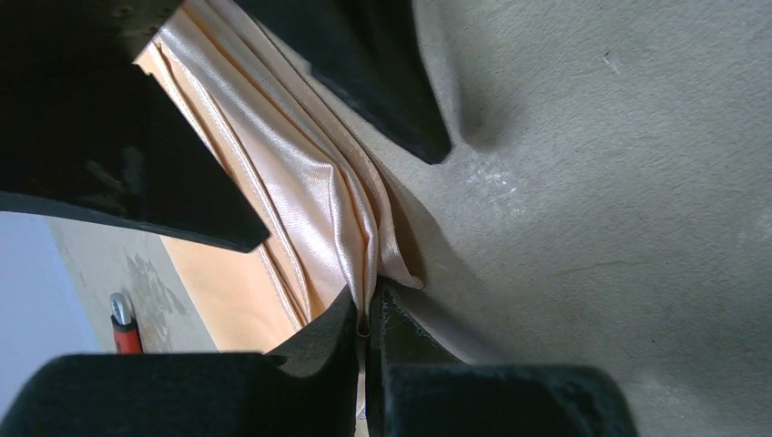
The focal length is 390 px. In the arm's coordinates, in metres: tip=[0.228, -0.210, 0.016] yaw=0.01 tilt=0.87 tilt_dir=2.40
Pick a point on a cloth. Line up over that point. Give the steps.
Cloth: pixel (293, 158)
Where the gripper would land: (377, 285)
Offset right in the picture ≈ -0.038 m
Offset up in the picture ≈ 0.046 m
Picture right, in the arm's axes = (cos(yaw), sin(yaw)) = (cos(0.01), sin(0.01)) = (1.000, 0.010)
Picture up, in the arm's axes = (-sin(yaw), cos(yaw)) = (-0.010, 1.000)
Move = offset right × picture right + offset up × picture up = -0.038 × (1.000, 0.010) + 0.046 × (-0.010, 1.000) = (-0.038, 0.046) m
New position = tip + move = (0.228, -0.210) + (-0.038, 0.046) = (0.190, -0.164) m
Length of the move = √((-0.038)² + 0.046²) = 0.060 m
Lined up before moving (within 0.02 m)? 0.060 ≥ 0.02, so no
